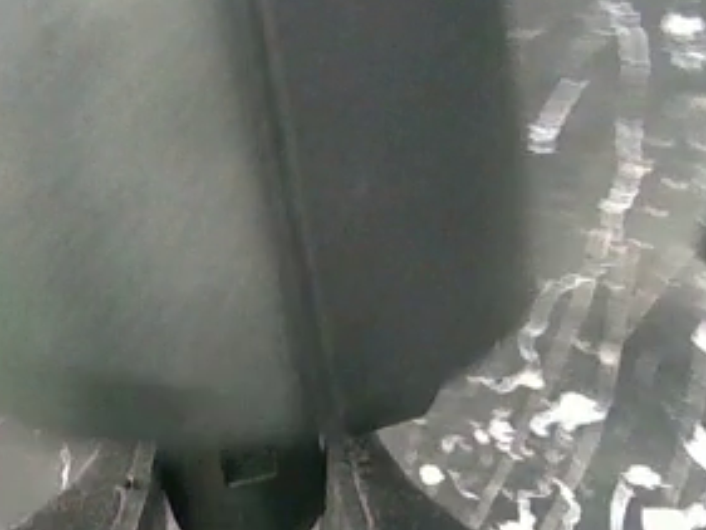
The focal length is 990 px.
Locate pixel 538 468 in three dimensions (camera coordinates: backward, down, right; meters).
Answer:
(-0.335, 0.068, 0.061)

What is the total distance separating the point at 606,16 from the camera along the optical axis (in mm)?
350

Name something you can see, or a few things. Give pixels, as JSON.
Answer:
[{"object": "mic", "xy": [172, 64]}]

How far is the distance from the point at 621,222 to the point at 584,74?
54 millimetres

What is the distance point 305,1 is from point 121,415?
4.5 cm

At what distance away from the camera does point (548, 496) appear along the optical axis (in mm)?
332

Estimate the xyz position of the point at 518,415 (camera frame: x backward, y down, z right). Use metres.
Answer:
(-0.340, 0.051, 0.056)

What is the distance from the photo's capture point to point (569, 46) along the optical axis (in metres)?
0.354

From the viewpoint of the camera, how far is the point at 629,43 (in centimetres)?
34.5

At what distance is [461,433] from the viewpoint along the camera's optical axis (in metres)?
0.348

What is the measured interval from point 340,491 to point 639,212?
0.247 m

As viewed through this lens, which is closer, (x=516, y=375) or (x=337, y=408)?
(x=337, y=408)

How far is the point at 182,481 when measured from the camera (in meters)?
0.124

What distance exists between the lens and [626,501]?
0.321 meters

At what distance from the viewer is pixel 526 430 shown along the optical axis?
338 mm
